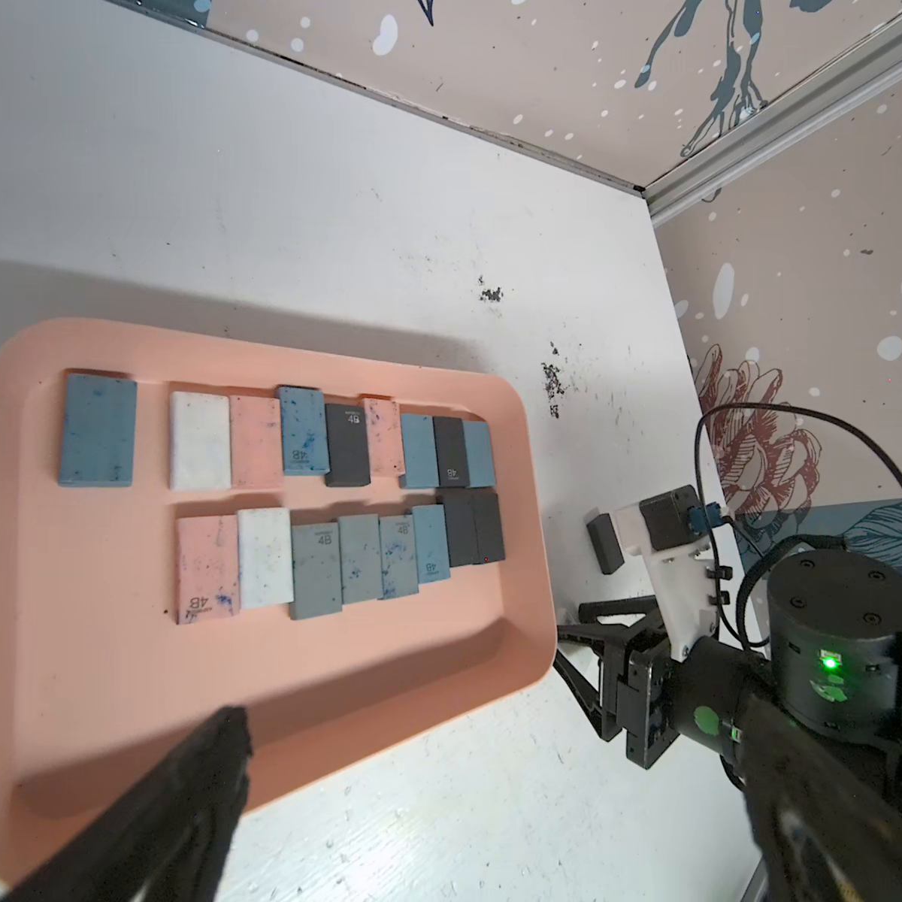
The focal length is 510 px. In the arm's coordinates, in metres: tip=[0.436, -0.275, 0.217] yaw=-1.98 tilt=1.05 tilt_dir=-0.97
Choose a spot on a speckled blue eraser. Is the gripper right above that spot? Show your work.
Speckled blue eraser: at (96, 458)
Where the gripper would land: (201, 678)
Error right in the image ≈ -0.058 m
Error up in the image ≈ 0.083 m
Image right, in the arm's axes = (cos(yaw), sin(yaw)) = (cos(-1.98), sin(-1.98)) = (-0.398, -0.917)
Image up, in the arm's axes = (-sin(yaw), cos(yaw)) = (0.917, -0.398)
Move = error right × image right + error up × image up = -0.058 × (-0.398, -0.917) + 0.083 × (0.917, -0.398) = (0.099, 0.020) m
Goal = tip + move = (0.436, -0.275) + (0.099, 0.020) = (0.535, -0.255) m
Length of the move = √(0.099² + 0.020²) = 0.101 m
Lined up (within 0.02 m)? 0.101 ≥ 0.02, so no
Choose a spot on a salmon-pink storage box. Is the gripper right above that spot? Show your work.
Salmon-pink storage box: at (101, 681)
Where the gripper would land: (201, 678)
Error right in the image ≈ -0.037 m
Error up in the image ≈ 0.000 m
Image right, in the arm's axes = (cos(yaw), sin(yaw)) = (cos(-1.98), sin(-1.98)) = (-0.398, -0.917)
Image up, in the arm's axes = (-sin(yaw), cos(yaw)) = (0.917, -0.398)
Move = error right × image right + error up × image up = -0.037 × (-0.398, -0.917) + 0.000 × (0.917, -0.398) = (0.015, 0.034) m
Goal = tip + move = (0.436, -0.275) + (0.015, 0.034) = (0.451, -0.241) m
Length of the move = √(0.015² + 0.034²) = 0.037 m
Lined up (within 0.02 m)? 0.037 ≥ 0.02, so no
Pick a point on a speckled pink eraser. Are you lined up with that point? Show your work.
Speckled pink eraser: at (206, 534)
Where the gripper would land: (201, 678)
Error right in the image ≈ -0.010 m
Error up in the image ≈ 0.059 m
Image right, in the arm's axes = (cos(yaw), sin(yaw)) = (cos(-1.98), sin(-1.98)) = (-0.398, -0.917)
Image up, in the arm's axes = (-sin(yaw), cos(yaw)) = (0.917, -0.398)
Move = error right × image right + error up × image up = -0.010 × (-0.398, -0.917) + 0.059 × (0.917, -0.398) = (0.058, -0.014) m
Goal = tip + move = (0.436, -0.275) + (0.058, -0.014) = (0.494, -0.289) m
Length of the move = √(0.058² + (-0.014)²) = 0.060 m
Lined up (within 0.02 m)? 0.060 ≥ 0.02, so no
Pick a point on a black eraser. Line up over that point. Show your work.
Black eraser: at (346, 474)
Where the gripper would land: (201, 678)
Error right in the image ≈ 0.055 m
Error up in the image ≈ 0.098 m
Image right, in the arm's axes = (cos(yaw), sin(yaw)) = (cos(-1.98), sin(-1.98)) = (-0.398, -0.917)
Image up, in the arm's axes = (-sin(yaw), cos(yaw)) = (0.917, -0.398)
Move = error right × image right + error up × image up = 0.055 × (-0.398, -0.917) + 0.098 × (0.917, -0.398) = (0.068, -0.089) m
Goal = tip + move = (0.436, -0.275) + (0.068, -0.089) = (0.504, -0.364) m
Length of the move = √(0.068² + (-0.089)²) = 0.112 m
Already lined up (within 0.02 m)? 0.112 ≥ 0.02, so no
